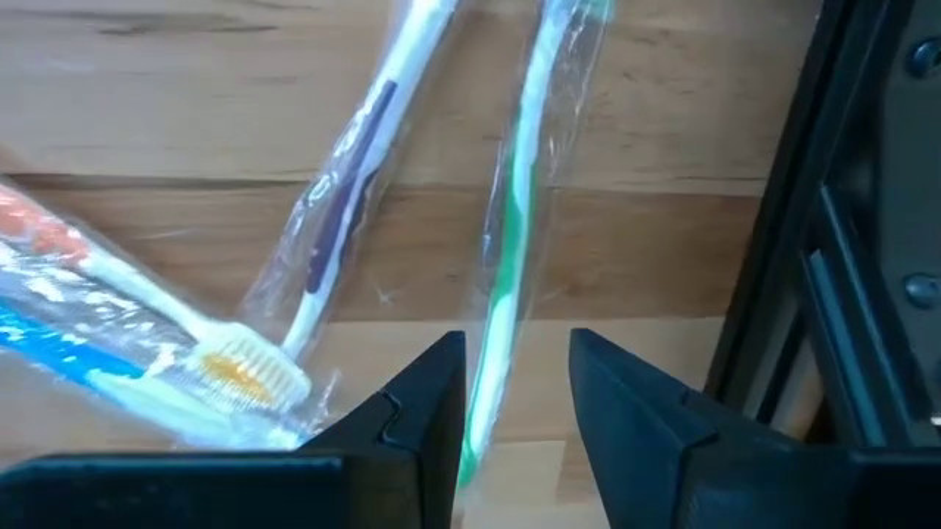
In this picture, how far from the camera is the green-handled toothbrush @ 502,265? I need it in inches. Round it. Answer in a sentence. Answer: In this image, the depth of the green-handled toothbrush @ 502,265 is roughly 6 inches.
